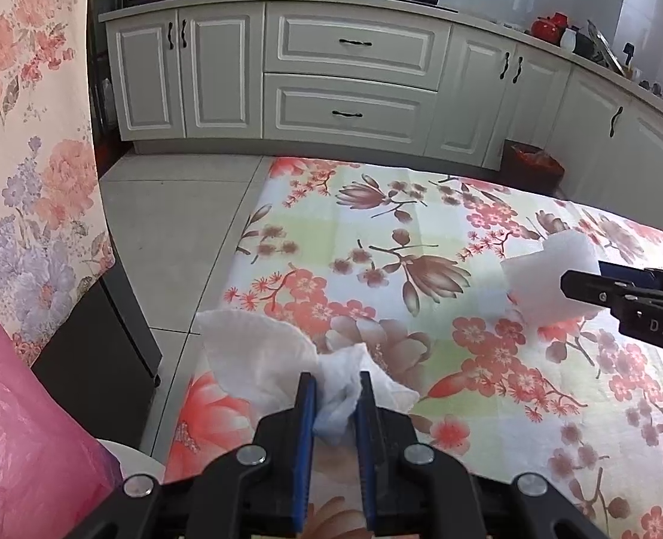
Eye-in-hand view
[request] What's the range from the camera to the surface at 433,492?
[A] 6cm
[B] 9cm
[reply] [A] 6cm
[request] What's the range from the camera to the surface at 132,142?
[A] 283cm
[B] 760cm
[C] 464cm
[D] 172cm
[reply] [D] 172cm
[request] What's the range from the camera to the surface at 165,118?
[A] 152cm
[B] 243cm
[C] 95cm
[reply] [A] 152cm
